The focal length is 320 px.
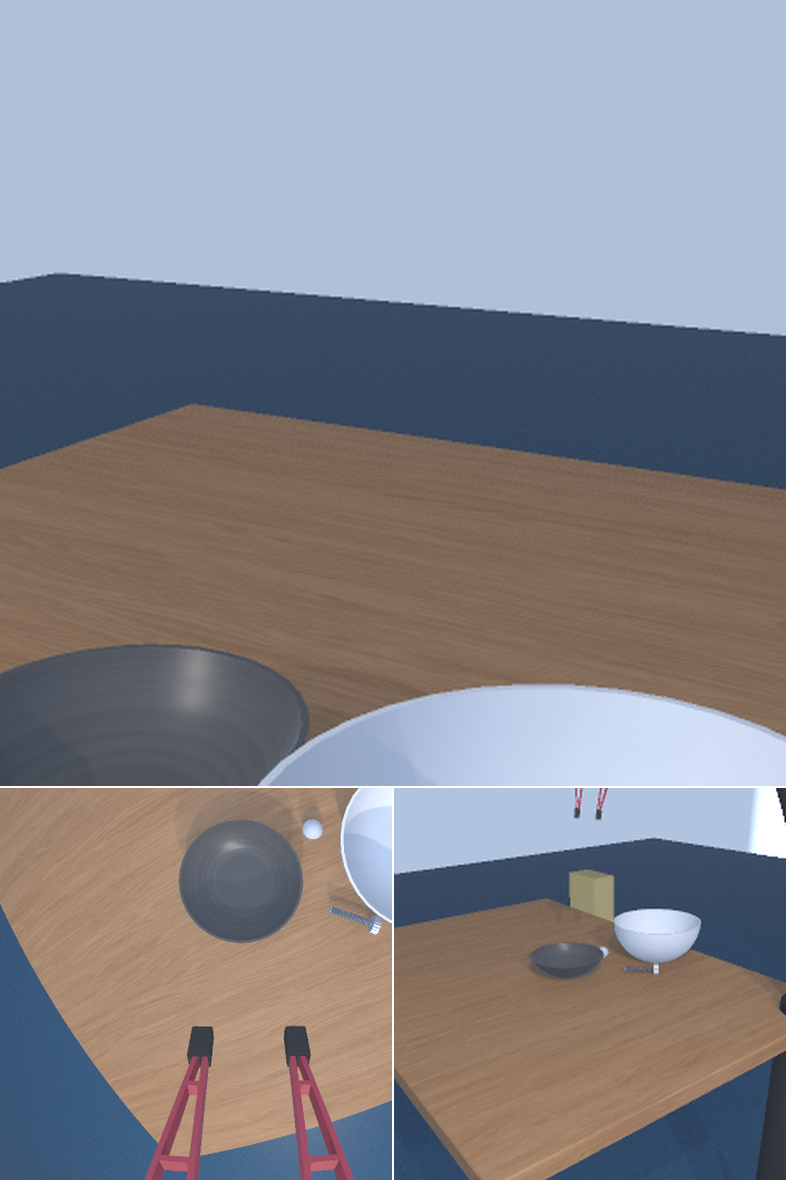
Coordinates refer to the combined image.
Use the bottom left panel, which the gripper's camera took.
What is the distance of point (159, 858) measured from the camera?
42.2 centimetres

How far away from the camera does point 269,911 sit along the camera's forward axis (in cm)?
39.8

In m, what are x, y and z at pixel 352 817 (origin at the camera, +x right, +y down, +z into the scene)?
(0.172, -0.193, 0.305)

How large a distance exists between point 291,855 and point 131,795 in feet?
0.787

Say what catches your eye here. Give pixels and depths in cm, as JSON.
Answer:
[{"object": "bowl", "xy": [241, 881], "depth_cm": 40.1}, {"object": "bolt", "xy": [358, 919], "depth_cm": 36.6}, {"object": "ball", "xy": [313, 830], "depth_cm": 33.5}]

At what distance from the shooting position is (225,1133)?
0.577 m

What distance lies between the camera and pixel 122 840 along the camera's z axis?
0.425 metres

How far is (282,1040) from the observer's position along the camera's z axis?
1.551 ft

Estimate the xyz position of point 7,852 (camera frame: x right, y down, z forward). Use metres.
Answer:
(-0.341, -0.227, 0.481)

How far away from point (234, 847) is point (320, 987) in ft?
0.736

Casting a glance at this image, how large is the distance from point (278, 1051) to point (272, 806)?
0.356 m

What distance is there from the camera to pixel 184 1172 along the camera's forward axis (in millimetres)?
1658

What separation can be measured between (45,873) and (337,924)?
1.492ft

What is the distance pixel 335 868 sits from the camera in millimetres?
366

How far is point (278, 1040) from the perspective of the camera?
1.556ft
